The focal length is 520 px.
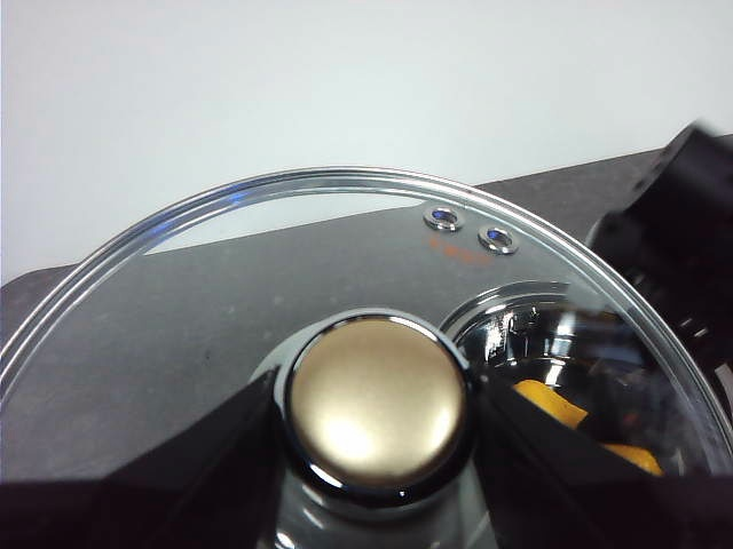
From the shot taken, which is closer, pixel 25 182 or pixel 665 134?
pixel 25 182

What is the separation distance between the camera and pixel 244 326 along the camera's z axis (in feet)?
1.970

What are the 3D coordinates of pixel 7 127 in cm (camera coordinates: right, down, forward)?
(-49.9, -20.1, 70.7)

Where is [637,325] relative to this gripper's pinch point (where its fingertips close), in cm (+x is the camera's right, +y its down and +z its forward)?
(9.1, -0.9, 4.8)

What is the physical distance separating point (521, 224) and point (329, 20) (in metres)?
0.620

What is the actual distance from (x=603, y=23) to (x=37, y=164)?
85.5 cm

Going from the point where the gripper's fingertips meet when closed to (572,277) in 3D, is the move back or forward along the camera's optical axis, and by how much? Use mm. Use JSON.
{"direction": "forward", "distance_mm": 61}

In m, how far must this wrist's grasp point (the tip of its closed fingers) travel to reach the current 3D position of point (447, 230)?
0.094

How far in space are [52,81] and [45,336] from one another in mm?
676

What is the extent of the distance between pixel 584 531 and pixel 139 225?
0.523ft

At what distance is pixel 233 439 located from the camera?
0.092 meters

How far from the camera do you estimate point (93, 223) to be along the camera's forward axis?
0.815 m

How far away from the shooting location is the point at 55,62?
67.2 centimetres

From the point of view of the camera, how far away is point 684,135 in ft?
0.847

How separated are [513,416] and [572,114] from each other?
87.8cm

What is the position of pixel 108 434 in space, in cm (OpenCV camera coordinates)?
(-27.7, 16.6, 54.3)

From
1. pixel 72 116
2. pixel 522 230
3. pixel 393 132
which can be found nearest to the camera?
pixel 522 230

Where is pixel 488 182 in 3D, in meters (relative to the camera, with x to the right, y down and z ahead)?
(0.199, -0.164, 0.915)

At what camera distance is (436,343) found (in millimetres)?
114

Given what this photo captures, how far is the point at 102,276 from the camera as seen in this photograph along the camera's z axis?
0.559 ft

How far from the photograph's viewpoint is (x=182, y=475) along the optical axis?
80 millimetres

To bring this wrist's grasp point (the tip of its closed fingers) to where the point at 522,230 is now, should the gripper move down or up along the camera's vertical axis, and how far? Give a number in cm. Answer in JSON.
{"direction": "up", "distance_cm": 4.4}

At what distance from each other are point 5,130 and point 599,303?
2.653 ft

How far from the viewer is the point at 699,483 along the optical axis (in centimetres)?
5.5

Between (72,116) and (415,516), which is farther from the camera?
(72,116)

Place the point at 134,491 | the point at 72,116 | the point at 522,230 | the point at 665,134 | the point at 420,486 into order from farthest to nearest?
the point at 665,134 → the point at 72,116 → the point at 522,230 → the point at 420,486 → the point at 134,491

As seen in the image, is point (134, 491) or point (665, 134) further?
point (665, 134)
